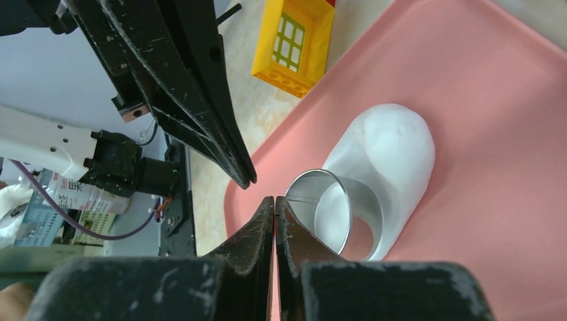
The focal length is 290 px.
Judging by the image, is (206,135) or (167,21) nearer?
(167,21)

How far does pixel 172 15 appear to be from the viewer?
0.144 meters

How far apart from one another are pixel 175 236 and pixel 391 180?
1.325 feet

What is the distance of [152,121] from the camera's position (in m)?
0.796

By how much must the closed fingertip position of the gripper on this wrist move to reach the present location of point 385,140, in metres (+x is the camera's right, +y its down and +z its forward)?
(0.066, -0.034, 0.026)

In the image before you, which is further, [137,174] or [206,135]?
[137,174]

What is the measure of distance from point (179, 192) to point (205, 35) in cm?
37.9

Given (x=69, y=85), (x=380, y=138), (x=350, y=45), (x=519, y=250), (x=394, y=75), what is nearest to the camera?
(x=519, y=250)

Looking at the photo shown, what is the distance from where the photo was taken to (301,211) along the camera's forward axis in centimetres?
23.5

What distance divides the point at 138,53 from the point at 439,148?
0.181 meters

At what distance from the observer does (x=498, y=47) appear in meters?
0.170

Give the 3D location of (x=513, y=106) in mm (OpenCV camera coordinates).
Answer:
(126, -31, 157)

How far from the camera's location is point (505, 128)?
157mm

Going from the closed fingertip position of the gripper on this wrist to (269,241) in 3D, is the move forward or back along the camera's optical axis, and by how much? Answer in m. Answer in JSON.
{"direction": "back", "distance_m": 0.058}

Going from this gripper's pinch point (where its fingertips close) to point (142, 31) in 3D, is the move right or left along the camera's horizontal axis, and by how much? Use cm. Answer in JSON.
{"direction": "left", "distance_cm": 6.3}

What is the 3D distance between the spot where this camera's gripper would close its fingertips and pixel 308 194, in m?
0.089

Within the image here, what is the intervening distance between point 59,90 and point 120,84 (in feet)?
2.085

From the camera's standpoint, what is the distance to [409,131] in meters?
0.170

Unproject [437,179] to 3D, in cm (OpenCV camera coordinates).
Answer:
(9.6, 1.1, 17.9)

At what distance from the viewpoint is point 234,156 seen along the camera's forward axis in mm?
177

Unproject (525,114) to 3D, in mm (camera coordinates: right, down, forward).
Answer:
(129, -26, 152)

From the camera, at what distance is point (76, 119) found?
2.352 ft

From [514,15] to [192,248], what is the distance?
42.8 cm

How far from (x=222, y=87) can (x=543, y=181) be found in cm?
17.3

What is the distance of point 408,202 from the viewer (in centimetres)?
17.7

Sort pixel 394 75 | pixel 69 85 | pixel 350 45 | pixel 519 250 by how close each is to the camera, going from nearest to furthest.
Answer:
1. pixel 519 250
2. pixel 394 75
3. pixel 350 45
4. pixel 69 85
